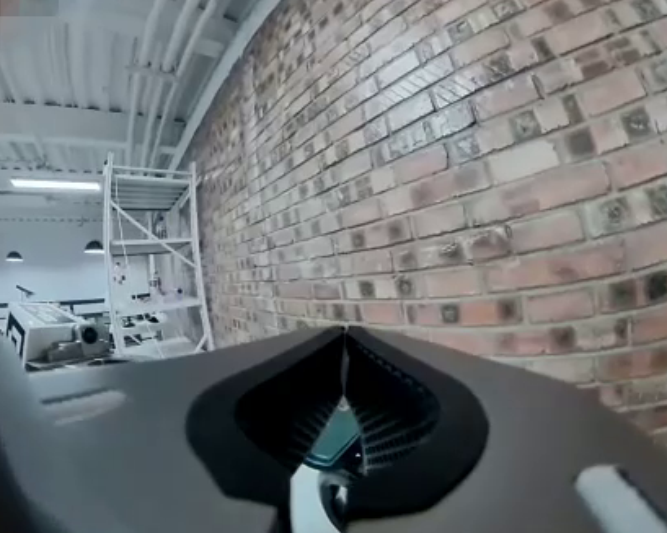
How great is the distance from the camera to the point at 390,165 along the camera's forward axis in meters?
0.501

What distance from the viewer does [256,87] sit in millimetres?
898

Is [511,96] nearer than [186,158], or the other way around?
[511,96]

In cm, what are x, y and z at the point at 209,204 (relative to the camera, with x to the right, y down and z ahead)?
(-82.1, -37.9, 148.9)

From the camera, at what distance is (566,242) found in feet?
0.959

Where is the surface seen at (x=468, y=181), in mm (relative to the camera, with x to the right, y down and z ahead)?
(246, -145, 388)

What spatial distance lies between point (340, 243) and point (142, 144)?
10.247 ft

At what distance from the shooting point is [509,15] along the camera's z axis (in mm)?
235

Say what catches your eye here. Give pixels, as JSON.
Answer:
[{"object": "teal lid", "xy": [330, 436]}]

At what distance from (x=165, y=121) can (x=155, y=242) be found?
4.152 ft

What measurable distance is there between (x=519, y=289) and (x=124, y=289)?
104.41 inches

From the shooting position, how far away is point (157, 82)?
50.15 inches

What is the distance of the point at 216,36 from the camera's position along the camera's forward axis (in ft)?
3.699

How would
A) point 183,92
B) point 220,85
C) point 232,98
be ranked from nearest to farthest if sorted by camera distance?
1. point 232,98
2. point 220,85
3. point 183,92

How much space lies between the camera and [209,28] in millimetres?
1086

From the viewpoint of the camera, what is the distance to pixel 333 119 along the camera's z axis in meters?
0.600

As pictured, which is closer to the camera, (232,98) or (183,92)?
(232,98)

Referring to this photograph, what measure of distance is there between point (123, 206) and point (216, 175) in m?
1.241
